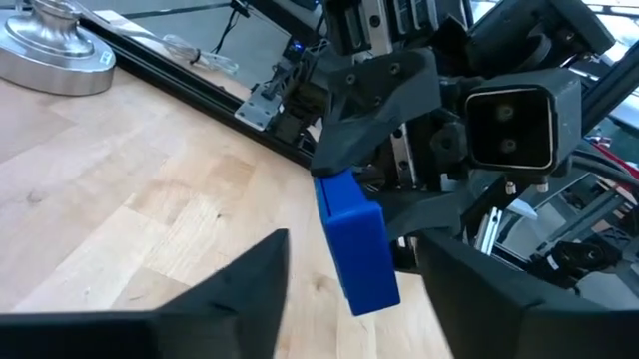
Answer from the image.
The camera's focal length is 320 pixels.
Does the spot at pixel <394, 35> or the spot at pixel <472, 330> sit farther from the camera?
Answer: spot at pixel <394, 35>
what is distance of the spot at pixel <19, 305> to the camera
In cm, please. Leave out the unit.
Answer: 20.3
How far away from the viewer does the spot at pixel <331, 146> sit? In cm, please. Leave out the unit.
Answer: 13.5
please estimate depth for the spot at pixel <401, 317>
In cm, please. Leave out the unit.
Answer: 37.9
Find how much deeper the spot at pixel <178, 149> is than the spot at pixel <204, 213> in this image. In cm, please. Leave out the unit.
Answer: 5.7
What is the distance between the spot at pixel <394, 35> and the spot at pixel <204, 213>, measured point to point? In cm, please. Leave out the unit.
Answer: 26.0
